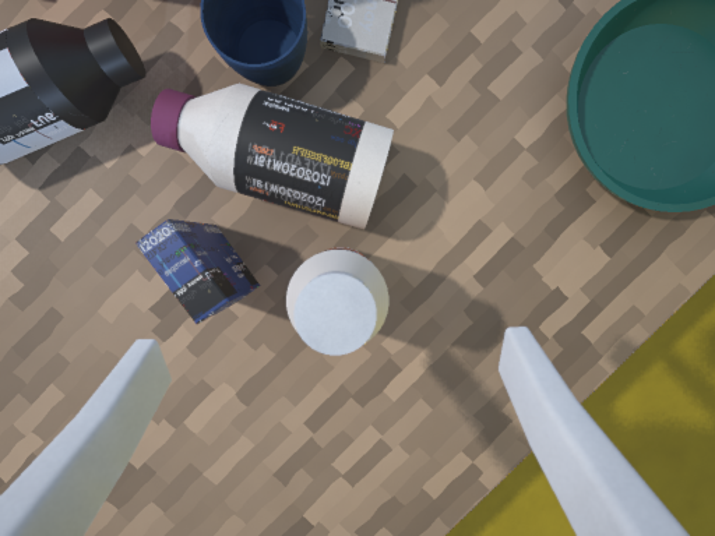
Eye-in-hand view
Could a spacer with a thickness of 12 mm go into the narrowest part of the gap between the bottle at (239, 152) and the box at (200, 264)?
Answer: Yes
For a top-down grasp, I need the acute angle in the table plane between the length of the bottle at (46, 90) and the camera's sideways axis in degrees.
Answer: 23°
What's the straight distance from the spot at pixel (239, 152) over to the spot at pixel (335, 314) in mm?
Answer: 99 mm
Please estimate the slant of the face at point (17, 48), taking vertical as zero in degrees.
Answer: 81°
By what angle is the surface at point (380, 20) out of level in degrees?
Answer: 0°
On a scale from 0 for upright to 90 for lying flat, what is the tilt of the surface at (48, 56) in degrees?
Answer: 57°
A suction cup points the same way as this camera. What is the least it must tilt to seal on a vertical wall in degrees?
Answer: 86°
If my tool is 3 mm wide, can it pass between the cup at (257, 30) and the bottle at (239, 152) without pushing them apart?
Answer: Yes
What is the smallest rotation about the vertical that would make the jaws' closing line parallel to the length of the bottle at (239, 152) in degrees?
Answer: 18°
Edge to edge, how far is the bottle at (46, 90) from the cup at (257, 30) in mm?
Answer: 44 mm
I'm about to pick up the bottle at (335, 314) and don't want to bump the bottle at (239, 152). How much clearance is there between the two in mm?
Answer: 12 mm
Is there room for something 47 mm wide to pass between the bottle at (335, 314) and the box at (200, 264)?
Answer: No
